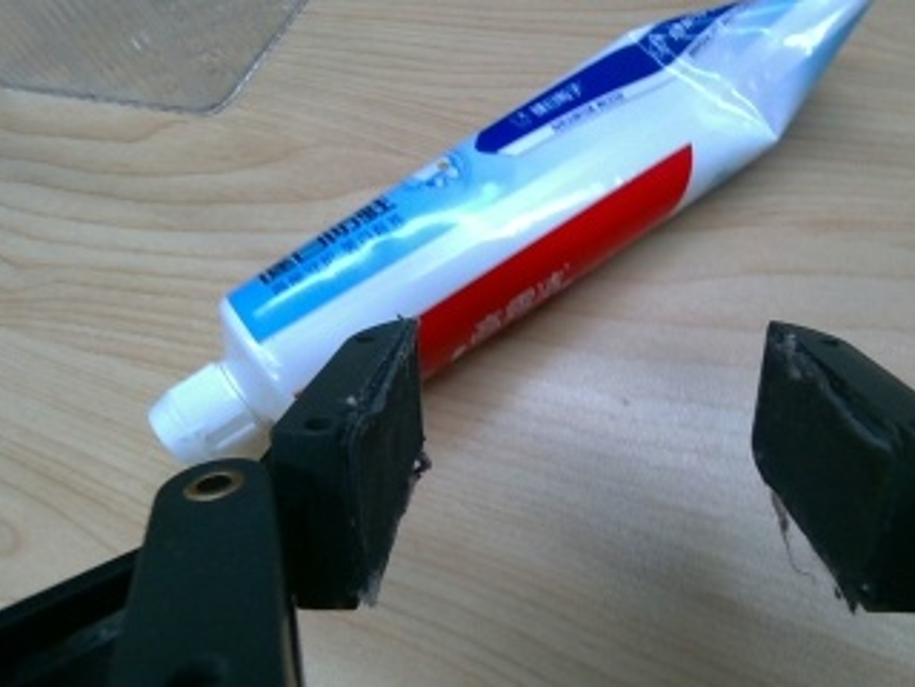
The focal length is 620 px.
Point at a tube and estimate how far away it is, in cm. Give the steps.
Location: (476, 239)
Opposite edges: (463, 144), (558, 290)
Size in pixels = √((558 - 463)² + (290 - 144)²) = 174 px
Actual size ≈ 4.0 cm
Depth = focal length · actual size / size in pixels = 620 · 4.0 / 174 = 14.3 cm
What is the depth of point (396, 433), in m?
0.087
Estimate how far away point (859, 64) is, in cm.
19.4
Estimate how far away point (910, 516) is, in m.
0.071
